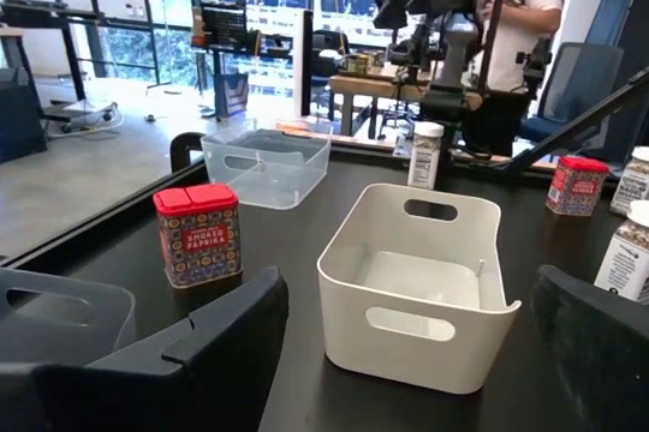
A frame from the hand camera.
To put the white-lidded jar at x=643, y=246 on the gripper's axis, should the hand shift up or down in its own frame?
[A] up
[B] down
[B] down
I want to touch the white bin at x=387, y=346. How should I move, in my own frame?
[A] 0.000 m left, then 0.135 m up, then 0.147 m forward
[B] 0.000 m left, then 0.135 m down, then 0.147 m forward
[B] 0.000 m left, then 0.135 m down, then 0.147 m forward
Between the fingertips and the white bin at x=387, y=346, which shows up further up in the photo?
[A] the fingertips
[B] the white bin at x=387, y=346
[A] the fingertips
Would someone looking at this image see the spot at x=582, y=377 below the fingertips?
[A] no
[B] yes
[B] yes
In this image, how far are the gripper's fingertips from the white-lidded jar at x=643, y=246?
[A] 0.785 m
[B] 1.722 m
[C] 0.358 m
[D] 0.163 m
[C] 0.358 m
